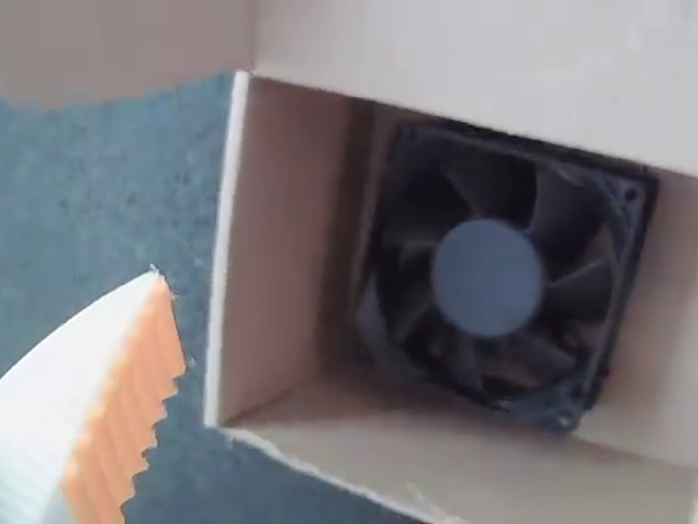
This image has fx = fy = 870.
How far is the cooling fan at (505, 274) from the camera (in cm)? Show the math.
Physical size ≈ 9.6 cm
Edges: (371, 239), (624, 306)
Apparent size = sqrt((624 - 371)^2 + (306 - 239)^2) = 262 px
Distance from the camera = focal length * physical size / apparent size = 870 * 9.6 / 262 = 31.9 cm
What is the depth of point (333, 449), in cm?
28.4
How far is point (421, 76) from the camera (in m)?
0.230
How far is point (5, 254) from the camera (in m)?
0.443
